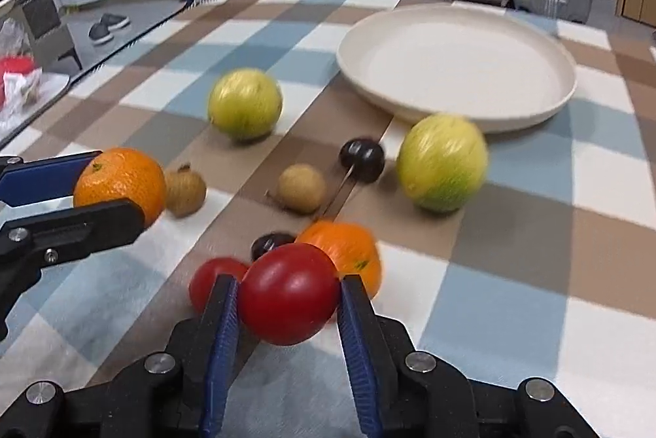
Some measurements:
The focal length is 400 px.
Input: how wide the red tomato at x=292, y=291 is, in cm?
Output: 2.7 cm
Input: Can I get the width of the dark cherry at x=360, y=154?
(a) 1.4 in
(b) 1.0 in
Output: b
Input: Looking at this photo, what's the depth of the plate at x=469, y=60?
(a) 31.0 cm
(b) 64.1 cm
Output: a
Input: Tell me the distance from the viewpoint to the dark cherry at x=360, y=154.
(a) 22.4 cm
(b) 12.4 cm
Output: a
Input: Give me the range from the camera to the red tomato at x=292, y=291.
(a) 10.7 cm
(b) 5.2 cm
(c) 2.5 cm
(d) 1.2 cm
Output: a
